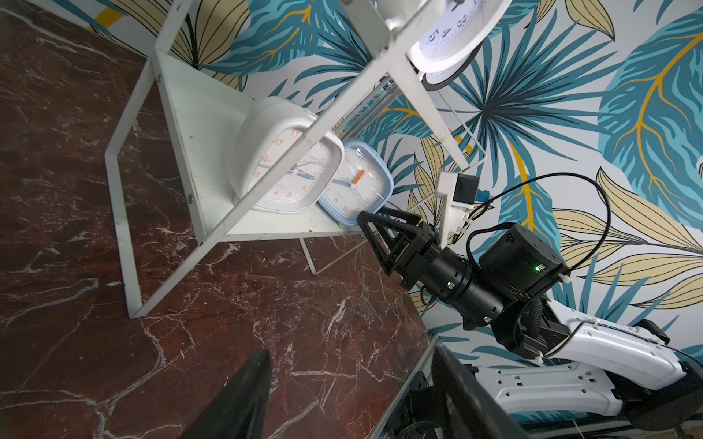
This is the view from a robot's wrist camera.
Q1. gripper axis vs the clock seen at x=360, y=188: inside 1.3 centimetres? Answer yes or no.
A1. No

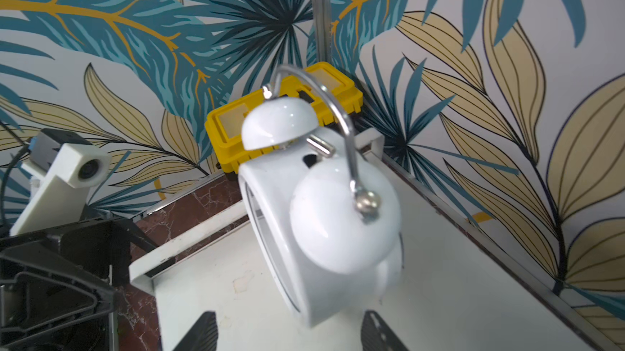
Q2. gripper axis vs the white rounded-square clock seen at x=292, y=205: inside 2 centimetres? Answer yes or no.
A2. No

